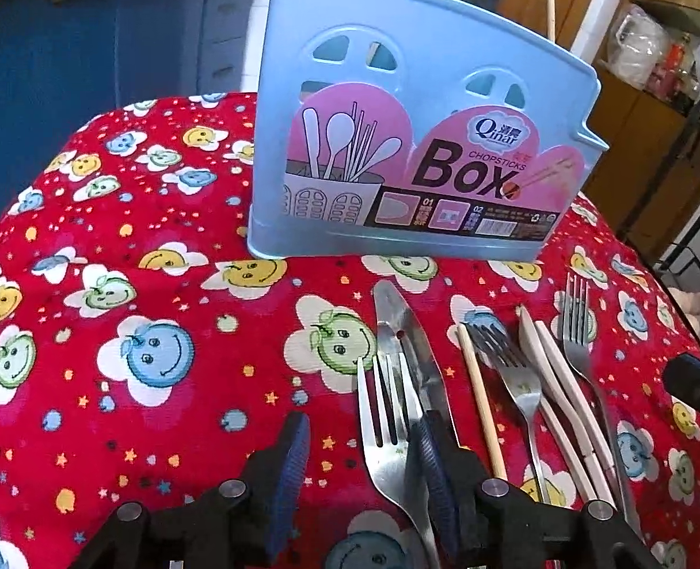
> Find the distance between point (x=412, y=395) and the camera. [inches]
5.0 in
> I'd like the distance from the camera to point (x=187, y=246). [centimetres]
18.2 cm
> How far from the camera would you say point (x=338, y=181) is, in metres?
0.153 m
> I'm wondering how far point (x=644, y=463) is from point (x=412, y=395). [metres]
0.141 m
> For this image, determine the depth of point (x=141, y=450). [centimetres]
9.8 cm
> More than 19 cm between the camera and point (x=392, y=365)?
no
